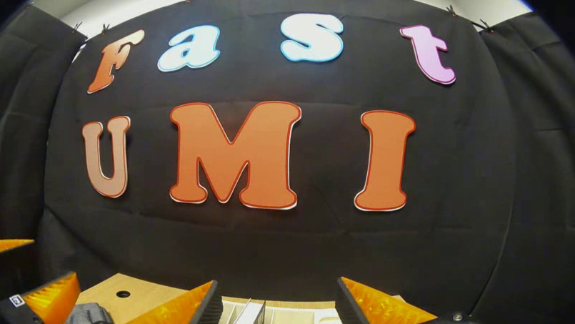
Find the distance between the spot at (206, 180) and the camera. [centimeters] ~60.9 cm.
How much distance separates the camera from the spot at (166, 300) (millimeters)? ~544 mm.
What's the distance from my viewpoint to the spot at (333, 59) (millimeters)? ~590 mm.
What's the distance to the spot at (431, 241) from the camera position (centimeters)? ~60.7 cm.
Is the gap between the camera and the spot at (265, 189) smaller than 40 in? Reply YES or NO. YES.
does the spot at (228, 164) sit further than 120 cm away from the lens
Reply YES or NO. NO.
